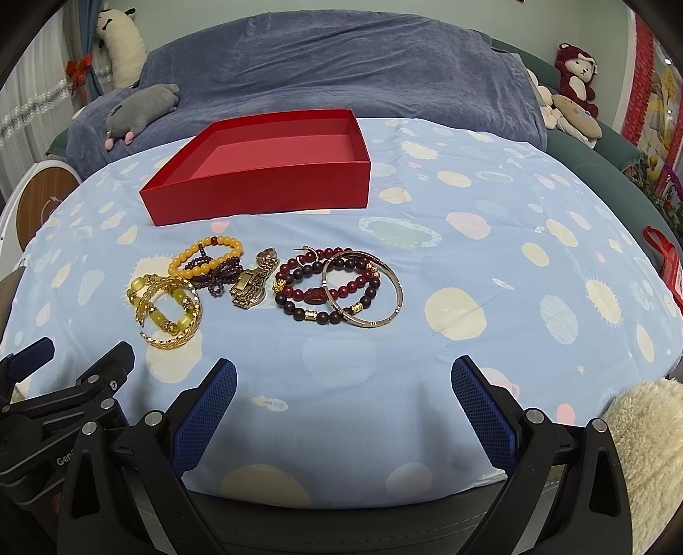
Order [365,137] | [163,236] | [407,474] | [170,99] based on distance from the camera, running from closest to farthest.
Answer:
[407,474] → [163,236] → [365,137] → [170,99]

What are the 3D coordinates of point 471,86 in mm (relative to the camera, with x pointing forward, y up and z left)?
(944, 940, -625)

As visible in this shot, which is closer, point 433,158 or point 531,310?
point 531,310

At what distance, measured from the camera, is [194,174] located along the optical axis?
0.328 meters

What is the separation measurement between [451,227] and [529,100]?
4.441 ft

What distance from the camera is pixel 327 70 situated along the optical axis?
38.29 inches

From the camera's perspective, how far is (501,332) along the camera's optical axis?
16.2 centimetres

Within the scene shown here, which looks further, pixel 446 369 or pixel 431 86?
pixel 431 86

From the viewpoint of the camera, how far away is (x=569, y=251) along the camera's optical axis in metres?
0.225

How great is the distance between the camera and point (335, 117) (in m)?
0.386

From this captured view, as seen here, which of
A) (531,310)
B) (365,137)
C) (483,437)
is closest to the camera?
(483,437)

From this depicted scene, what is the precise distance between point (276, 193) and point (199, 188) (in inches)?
3.05

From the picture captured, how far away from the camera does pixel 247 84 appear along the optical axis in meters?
0.993

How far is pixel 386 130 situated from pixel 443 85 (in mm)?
917

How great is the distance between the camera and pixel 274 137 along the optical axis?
15.92 inches

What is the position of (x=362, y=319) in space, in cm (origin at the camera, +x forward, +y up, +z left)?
(17.0, -2.7, -1.3)

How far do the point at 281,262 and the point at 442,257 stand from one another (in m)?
0.131

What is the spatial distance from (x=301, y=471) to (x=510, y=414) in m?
0.103

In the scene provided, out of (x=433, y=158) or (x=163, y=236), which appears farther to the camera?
(x=433, y=158)

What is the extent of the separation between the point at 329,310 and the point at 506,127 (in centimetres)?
116.4

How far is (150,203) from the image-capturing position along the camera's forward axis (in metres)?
0.224

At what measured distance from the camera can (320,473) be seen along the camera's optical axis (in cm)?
10.9

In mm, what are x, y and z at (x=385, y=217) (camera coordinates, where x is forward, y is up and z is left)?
(245, 56, -42)
